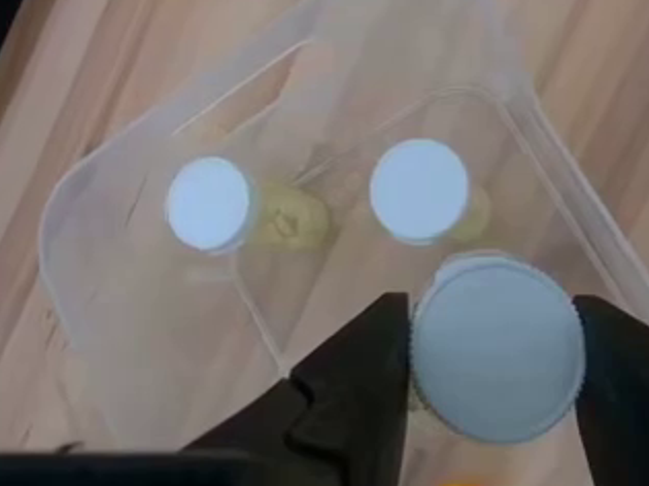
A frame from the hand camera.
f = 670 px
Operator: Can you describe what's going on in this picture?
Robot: A dark gripper is holding a container with a round, pale lid. Below it, two smaller containers with white caps and yellowish bodies sit in a clear plastic tray. The tray rests on a wood-grain surface.
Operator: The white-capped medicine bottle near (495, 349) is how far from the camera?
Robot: 3 in.
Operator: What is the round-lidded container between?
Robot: The dark gripper jaws
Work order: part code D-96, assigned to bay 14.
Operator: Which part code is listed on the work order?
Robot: D-96
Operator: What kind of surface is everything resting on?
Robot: Everything is on a light surface with a wood-grain look.
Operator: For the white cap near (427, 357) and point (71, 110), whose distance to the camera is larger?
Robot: Point (71, 110).
